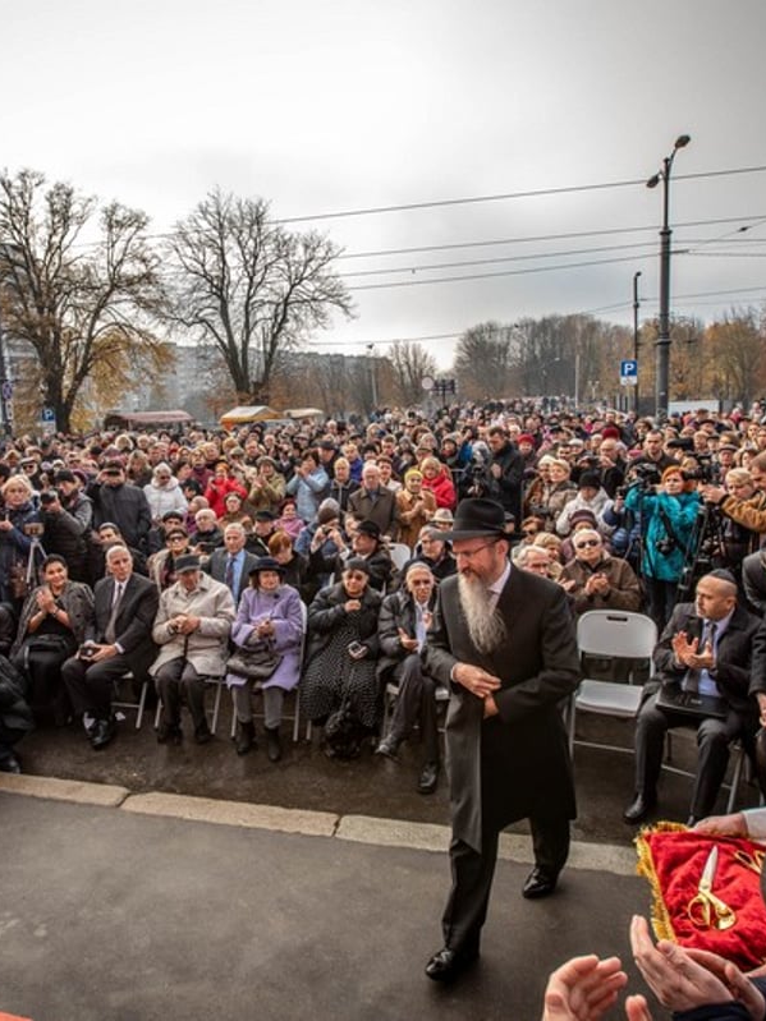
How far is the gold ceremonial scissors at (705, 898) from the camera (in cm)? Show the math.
Opposite edges: (711, 848), (731, 927)
True size parallel to the image plane ≈ 25.0 cm
Size in the image = √((731 - 711)² + (927 - 848)²) = 81 px
Focal length ≈ 680 px
Depth = focal length · true size / size in the image = 680 · 25.0 / 81 = 209.9 cm
